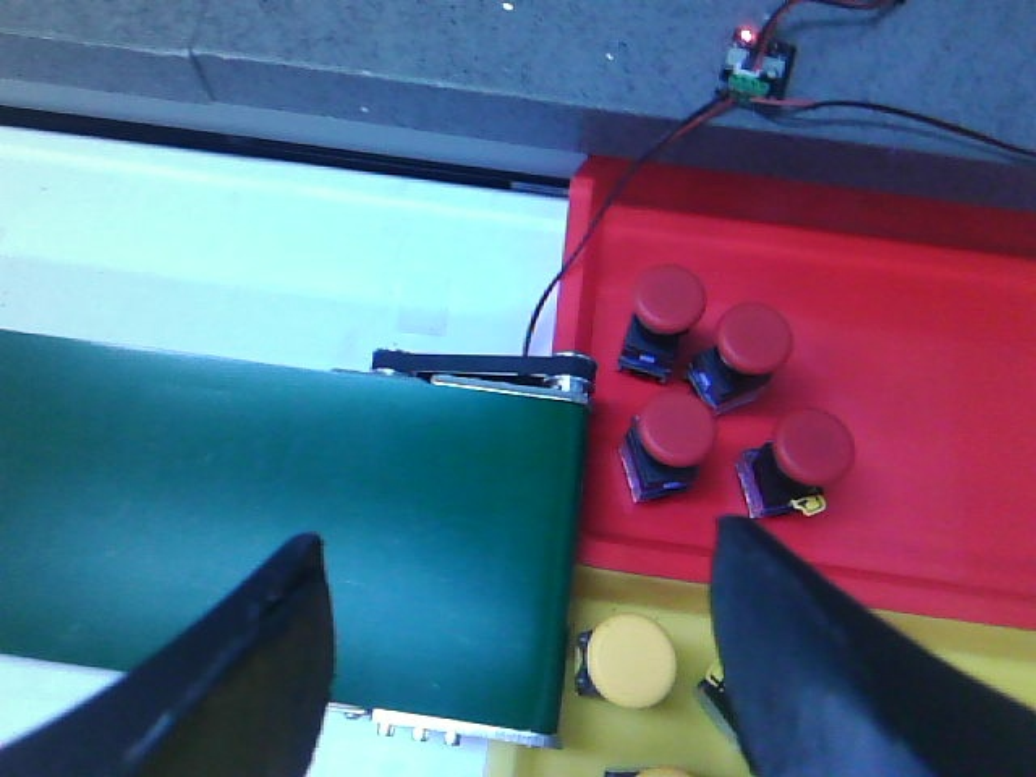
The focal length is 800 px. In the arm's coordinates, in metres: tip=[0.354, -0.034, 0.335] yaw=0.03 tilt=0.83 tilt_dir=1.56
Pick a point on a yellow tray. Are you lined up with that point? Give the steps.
Yellow tray: pixel (602, 735)
Spot straight below the gripper: (509, 713)
Offset right in the image: about 0.047 m
Offset up in the image: about -0.005 m
Image right, in the arm's axes = (cos(yaw), sin(yaw)) = (cos(0.03), sin(0.03)) = (1.000, 0.030)
Image up, in the arm's axes = (-sin(yaw), cos(yaw)) = (-0.030, 1.000)
Move = offset right * image right + offset up * image up = 0.047 * (1.000, 0.030) + (-0.005) * (-0.030, 1.000) = (0.047, -0.004) m
Target = tip + move = (0.354, -0.034) + (0.047, -0.004) = (0.401, -0.038) m
Length of the move = sqrt(0.047^2 + (-0.004)^2) = 0.047 m
Lined up (within 0.02 m)? 0.047 >= 0.02, so no
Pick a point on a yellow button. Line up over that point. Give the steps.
Yellow button: pixel (632, 656)
Spot straight below the gripper: (509, 713)
Offset right in the image: about 0.052 m
Offset up in the image: about 0.020 m
Image right, in the arm's axes = (cos(yaw), sin(yaw)) = (cos(0.03), sin(0.03)) = (1.000, 0.030)
Image up, in the arm's axes = (-sin(yaw), cos(yaw)) = (-0.030, 1.000)
Move = offset right * image right + offset up * image up = 0.052 * (1.000, 0.030) + 0.020 * (-0.030, 1.000) = (0.051, 0.022) m
Target = tip + move = (0.354, -0.034) + (0.051, 0.022) = (0.405, -0.012) m
Length of the move = sqrt(0.051^2 + 0.022^2) = 0.056 m
Already lined up (within 0.02 m)? 0.056 >= 0.02, so no
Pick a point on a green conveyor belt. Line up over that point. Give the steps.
Green conveyor belt: pixel (159, 473)
Spot straight below the gripper: (509, 713)
Offset right in the image: about -0.160 m
Offset up in the image: about 0.104 m
Image right, in the arm's axes = (cos(yaw), sin(yaw)) = (cos(0.03), sin(0.03)) = (1.000, 0.030)
Image up, in the arm's axes = (-sin(yaw), cos(yaw)) = (-0.030, 1.000)
Move = offset right * image right + offset up * image up = -0.160 * (1.000, 0.030) + 0.104 * (-0.030, 1.000) = (-0.163, 0.099) m
Target = tip + move = (0.354, -0.034) + (-0.163, 0.099) = (0.191, 0.065) m
Length of the move = sqrt((-0.163)^2 + 0.099^2) = 0.191 m
Already lined up (within 0.02 m)? 0.191 >= 0.02, so no
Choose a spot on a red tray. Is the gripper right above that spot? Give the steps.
Red tray: pixel (904, 295)
Spot straight below the gripper: (509, 713)
Offset right in the image: about 0.244 m
Offset up in the image: about 0.235 m
Image right, in the arm's axes = (cos(yaw), sin(yaw)) = (cos(0.03), sin(0.03)) = (1.000, 0.030)
Image up, in the arm's axes = (-sin(yaw), cos(yaw)) = (-0.030, 1.000)
Move = offset right * image right + offset up * image up = 0.244 * (1.000, 0.030) + 0.235 * (-0.030, 1.000) = (0.237, 0.242) m
Target = tip + move = (0.354, -0.034) + (0.237, 0.242) = (0.591, 0.208) m
Length of the move = sqrt(0.237^2 + 0.242^2) = 0.339 m
Lined up (within 0.02 m)? 0.339 >= 0.02, so no
